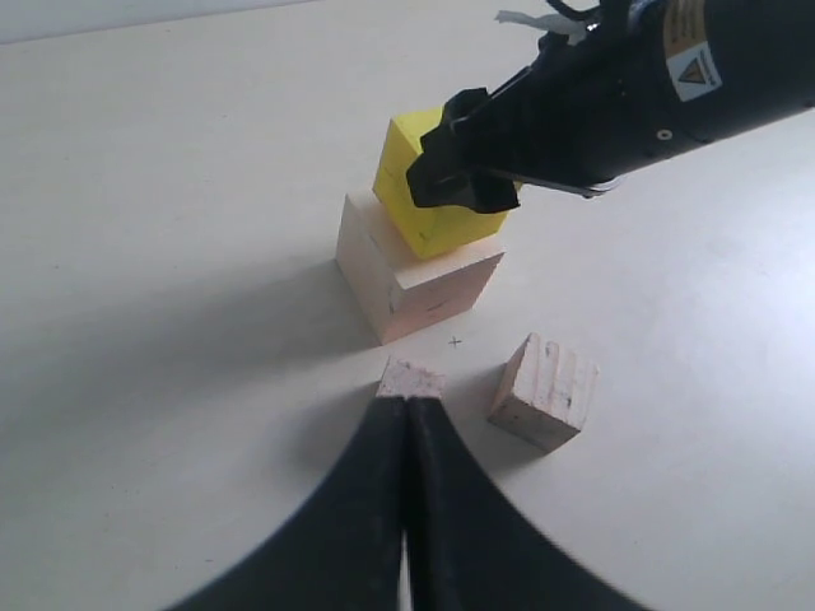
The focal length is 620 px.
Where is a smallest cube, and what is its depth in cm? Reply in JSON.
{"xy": [548, 385], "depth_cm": 39.6}
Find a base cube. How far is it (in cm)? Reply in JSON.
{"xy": [405, 293], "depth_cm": 38.4}
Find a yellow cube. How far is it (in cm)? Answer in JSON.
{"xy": [434, 232], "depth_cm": 35.3}
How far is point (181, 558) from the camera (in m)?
0.35
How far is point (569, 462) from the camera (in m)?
0.43
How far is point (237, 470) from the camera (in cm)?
38.3
